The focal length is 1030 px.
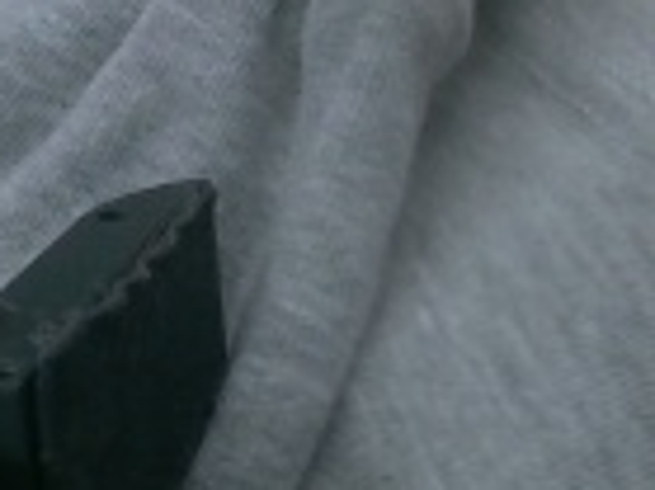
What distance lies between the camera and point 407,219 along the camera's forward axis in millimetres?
99

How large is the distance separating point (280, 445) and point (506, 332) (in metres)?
0.022

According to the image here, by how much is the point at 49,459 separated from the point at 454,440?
3.5cm

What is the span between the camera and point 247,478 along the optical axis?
87 millimetres

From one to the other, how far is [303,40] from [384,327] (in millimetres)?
31

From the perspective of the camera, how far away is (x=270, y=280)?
9.3 centimetres

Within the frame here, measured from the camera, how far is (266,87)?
10.4 cm

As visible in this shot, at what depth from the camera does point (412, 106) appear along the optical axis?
9.8cm

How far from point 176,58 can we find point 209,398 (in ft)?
0.114

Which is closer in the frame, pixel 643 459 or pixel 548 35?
pixel 643 459

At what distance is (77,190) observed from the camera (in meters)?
0.101

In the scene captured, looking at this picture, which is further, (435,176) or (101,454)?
(435,176)

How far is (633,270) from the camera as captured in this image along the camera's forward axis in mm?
90

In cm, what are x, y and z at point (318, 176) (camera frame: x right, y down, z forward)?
(-0.1, -0.6, 9.6)

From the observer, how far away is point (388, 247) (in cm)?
9.8

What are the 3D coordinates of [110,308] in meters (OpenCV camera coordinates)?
(-0.014, 0.004, 0.073)

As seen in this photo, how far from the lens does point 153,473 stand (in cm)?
7.9

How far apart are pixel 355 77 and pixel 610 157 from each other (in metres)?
0.026

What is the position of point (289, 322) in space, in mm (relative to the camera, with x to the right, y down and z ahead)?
(-3, 7, 91)

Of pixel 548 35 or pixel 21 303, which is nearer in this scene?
pixel 21 303
